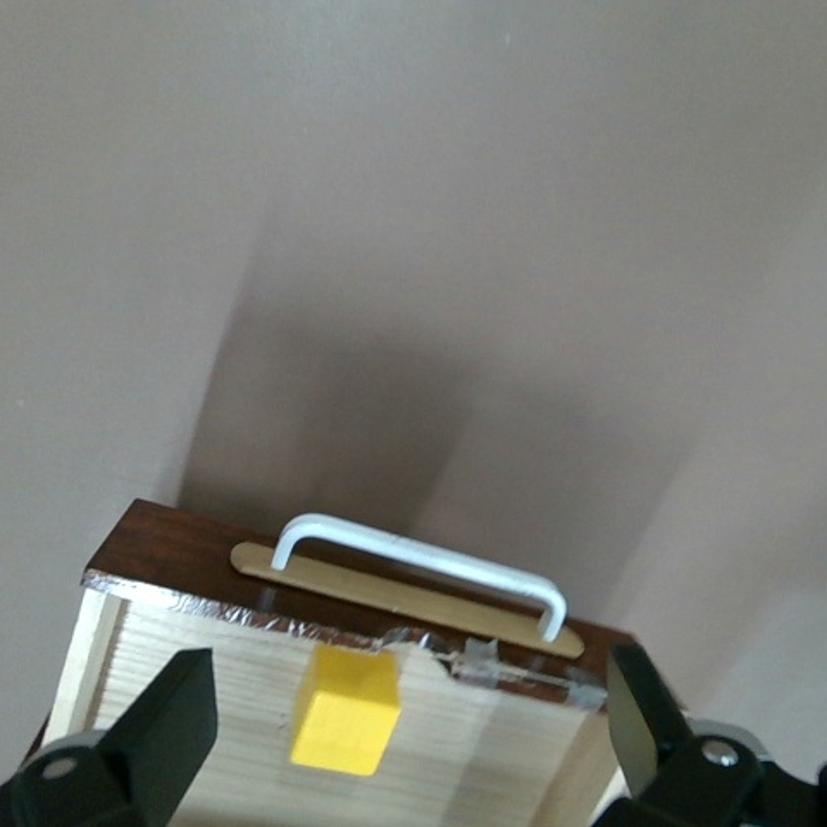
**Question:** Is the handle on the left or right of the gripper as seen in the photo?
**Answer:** left

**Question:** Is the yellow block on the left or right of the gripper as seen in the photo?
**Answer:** left

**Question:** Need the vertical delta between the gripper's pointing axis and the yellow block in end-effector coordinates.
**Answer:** 11.4 centimeters down

